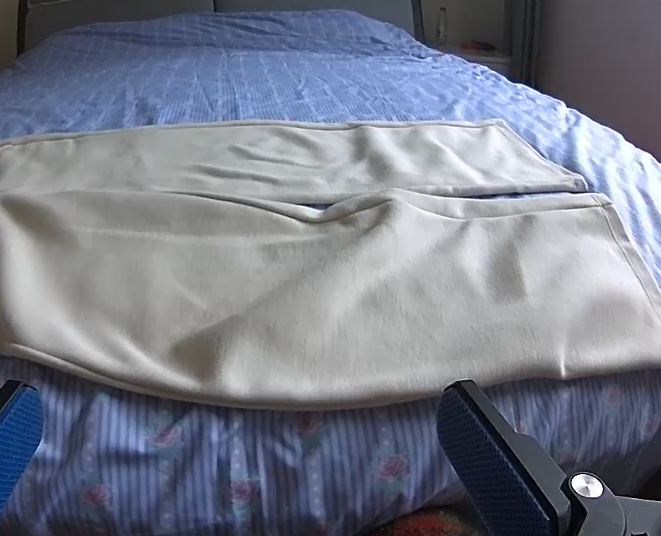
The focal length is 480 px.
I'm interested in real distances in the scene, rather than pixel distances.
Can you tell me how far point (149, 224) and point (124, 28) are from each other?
1.449 metres

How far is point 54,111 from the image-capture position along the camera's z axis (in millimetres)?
740

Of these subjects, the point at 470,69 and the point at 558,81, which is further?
the point at 558,81

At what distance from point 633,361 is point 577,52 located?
2.030 m

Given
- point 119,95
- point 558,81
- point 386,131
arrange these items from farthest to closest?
point 558,81 → point 119,95 → point 386,131

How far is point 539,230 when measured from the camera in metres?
0.466

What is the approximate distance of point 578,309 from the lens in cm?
37.2

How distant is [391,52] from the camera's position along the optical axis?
1.376 meters

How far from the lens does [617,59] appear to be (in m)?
1.583

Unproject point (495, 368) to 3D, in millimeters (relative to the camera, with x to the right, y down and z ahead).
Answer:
(123, 73, 331)

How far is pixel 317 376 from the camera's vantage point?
323 millimetres

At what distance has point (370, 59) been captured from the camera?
4.058ft

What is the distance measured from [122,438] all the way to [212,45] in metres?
1.406

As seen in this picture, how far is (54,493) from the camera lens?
10.12 inches

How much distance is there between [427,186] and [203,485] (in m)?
0.404

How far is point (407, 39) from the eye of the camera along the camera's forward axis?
1.713 metres

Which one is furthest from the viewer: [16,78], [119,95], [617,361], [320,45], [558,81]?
[558,81]

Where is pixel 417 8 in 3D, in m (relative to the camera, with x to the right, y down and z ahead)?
(0.456, -1.200, 1.988)

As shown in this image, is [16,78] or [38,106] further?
[16,78]

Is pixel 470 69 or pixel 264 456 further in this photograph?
pixel 470 69

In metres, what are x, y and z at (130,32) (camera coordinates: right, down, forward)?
(-0.689, -0.847, 1.440)

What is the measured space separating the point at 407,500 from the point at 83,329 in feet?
0.871

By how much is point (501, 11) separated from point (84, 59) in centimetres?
218.4
